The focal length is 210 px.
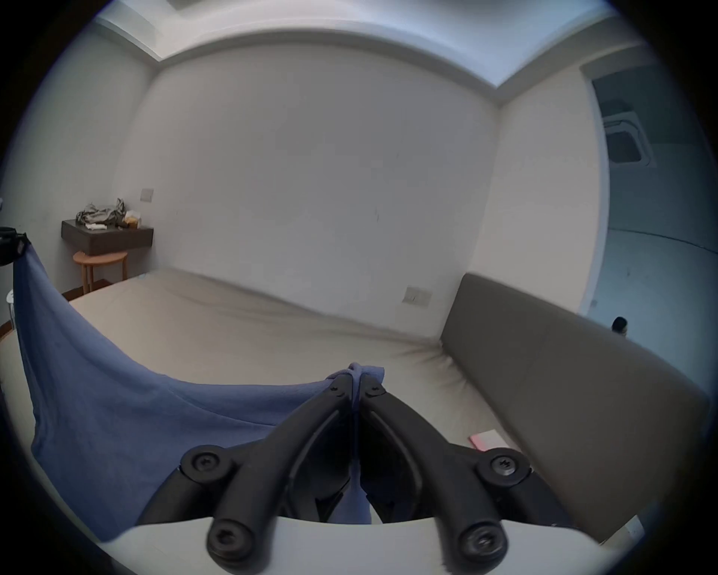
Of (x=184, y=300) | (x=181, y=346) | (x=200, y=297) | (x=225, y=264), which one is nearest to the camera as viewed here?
(x=181, y=346)

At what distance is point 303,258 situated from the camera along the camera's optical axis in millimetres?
1216

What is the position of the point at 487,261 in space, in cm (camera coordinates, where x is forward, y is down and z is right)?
(111.7, -15.7, 76.4)

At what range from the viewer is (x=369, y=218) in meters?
1.19

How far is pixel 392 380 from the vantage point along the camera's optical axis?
0.81 metres

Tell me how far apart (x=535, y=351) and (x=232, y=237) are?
1651 millimetres

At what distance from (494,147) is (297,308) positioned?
5.740ft

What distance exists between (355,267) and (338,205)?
37.6 cm

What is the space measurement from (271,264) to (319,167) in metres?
0.65

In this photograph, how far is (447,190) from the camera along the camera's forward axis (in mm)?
1168

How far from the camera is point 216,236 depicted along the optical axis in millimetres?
1139

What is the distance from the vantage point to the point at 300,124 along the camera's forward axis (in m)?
1.01

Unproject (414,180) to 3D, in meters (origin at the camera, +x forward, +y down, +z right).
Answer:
(1.145, -0.640, 0.330)

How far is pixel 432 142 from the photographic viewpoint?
1085 mm

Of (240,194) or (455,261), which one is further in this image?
(455,261)

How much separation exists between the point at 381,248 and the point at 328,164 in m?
0.59

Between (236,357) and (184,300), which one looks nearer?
(236,357)

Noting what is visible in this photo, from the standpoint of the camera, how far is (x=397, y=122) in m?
1.04

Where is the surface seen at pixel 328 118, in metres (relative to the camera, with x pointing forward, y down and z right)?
(1.014, -1.025, -0.183)

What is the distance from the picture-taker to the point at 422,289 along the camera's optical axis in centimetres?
130.9

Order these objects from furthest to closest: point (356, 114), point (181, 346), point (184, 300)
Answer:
1. point (356, 114)
2. point (184, 300)
3. point (181, 346)

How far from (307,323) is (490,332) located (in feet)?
3.03
